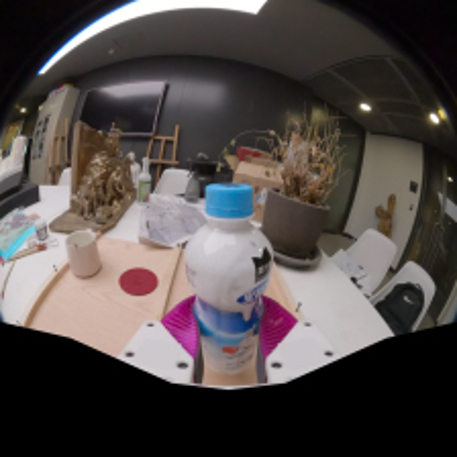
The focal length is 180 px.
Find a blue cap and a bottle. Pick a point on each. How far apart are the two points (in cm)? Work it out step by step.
Blue cap: pixel (229, 200), depth ≈ 8.9 cm
Bottle: pixel (229, 286), depth ≈ 8.8 cm
Difference in the image plane ≈ 4.4 cm
Depth difference = 8.9 - 8.8 = 0.1 cm
Total distance = sqrt(difference in the image plane^2 + depth difference^2) = sqrt(4.4^2 + 0.1^2) = 4.4 cm
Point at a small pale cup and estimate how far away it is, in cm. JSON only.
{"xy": [84, 254], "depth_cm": 27.0}
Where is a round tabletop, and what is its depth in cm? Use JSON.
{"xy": [139, 282], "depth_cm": 33.1}
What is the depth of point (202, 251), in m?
0.093
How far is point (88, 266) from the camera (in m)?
0.282
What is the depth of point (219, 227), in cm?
9.5
